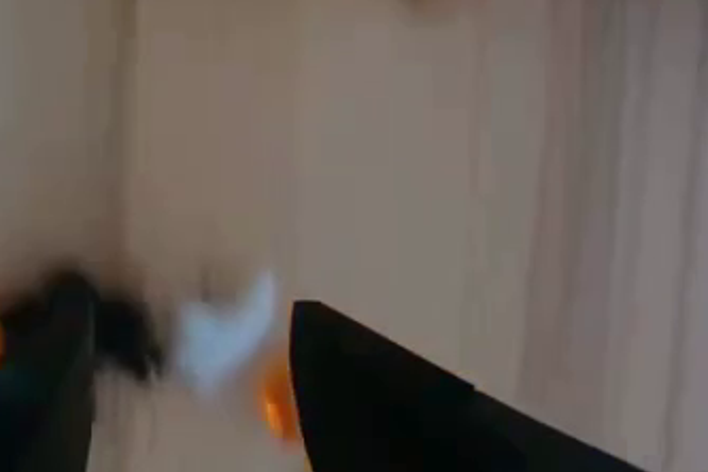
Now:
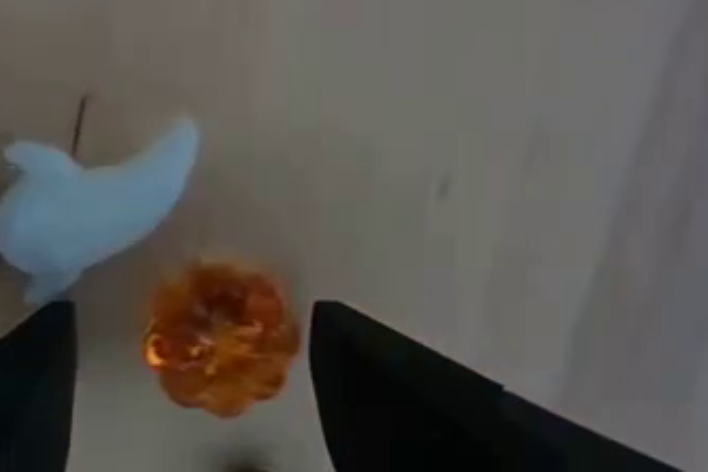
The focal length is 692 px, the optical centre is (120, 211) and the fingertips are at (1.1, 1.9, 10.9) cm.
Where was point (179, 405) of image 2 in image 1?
[285, 446]
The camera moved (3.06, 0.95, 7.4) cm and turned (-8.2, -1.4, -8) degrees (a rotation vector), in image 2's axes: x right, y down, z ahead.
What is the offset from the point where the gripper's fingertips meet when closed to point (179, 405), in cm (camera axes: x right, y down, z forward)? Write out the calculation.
In image 1: (285, 446)
Lens distortion: small
With the camera's turn undone = (285, 446) rotated by (8.2, 1.4, 8) degrees = (270, 362)
Shift in x = 270 - 179 = 91 px
Pixels from centre = 270 - 120 = 150 px
Depth = (focal length * move right - pixels from centre * move ahead) / shift = (692 * 3.06 - 150 * 7.4) / 91 = (2117.52 - 1110) / 91 = 1007.52 / 91 = 11.1 cm
Right of the camera = (x - centre x) * depth / focal length = (179 - 120) * 11.1 / 692 = 0.9 cm
Down from the camera = (y - centre y) * depth / focal length = (405 - 211) * 11.1 / 692 = 3.1 cm
From the fingertips = (right, down, depth) - fingertips = (0.9, 3.1, 11.1) - (1.1, 1.9, 10.9) = (-0.2, 1.2, 0.2) cm
Between the fingers? maybe
